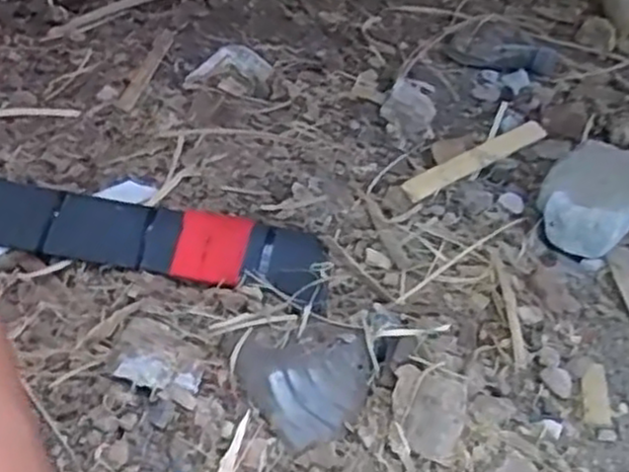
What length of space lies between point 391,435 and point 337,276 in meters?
0.147

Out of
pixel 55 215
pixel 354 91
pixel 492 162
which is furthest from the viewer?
pixel 354 91

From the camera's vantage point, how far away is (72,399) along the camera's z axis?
47.9 cm

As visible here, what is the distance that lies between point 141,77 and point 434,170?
0.321 m

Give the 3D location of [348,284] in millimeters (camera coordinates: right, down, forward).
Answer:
(26, 37, 584)

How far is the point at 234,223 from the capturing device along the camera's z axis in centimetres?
57.1

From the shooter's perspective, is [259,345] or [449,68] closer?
[259,345]

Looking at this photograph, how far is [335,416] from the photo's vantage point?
48.3 cm

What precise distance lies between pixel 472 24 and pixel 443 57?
65 mm

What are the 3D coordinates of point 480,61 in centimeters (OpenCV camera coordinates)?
(18.3, -19.2, 84.3)

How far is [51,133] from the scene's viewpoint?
70.9 cm

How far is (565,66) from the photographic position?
85.2 cm

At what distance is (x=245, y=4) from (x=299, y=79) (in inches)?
6.89

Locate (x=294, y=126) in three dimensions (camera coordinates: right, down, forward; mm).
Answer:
(-19, -108, 756)

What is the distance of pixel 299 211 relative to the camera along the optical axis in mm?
647

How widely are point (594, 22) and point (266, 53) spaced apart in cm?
41.4

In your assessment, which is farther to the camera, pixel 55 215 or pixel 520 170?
pixel 520 170

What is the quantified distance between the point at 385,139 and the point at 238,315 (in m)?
0.282

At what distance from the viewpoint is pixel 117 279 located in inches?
21.96

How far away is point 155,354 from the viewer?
0.484 metres

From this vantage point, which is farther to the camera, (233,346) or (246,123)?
(246,123)

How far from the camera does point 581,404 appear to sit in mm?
508

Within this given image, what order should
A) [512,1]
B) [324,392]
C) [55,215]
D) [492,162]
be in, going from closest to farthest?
[324,392], [55,215], [492,162], [512,1]
